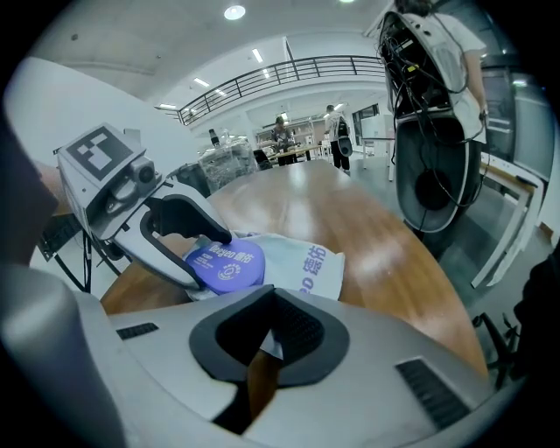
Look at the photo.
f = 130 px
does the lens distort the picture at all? yes, it's a wide fisheye-style view with curved lines and dark corners.
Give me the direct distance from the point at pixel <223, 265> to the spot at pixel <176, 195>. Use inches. 4.1in
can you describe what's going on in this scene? a gripper on the left is reaching over a wooden table toward a rounded purple item lying on a pale, printed piece of material, with another gripper's jaws in the foreground. behind it is a big bright indoor space with a railed upper level, a few people and some equipment.
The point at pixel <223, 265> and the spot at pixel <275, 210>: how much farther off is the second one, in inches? 6.4in
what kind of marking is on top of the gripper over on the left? a black and white square tag
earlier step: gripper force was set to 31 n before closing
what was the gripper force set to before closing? 31 n
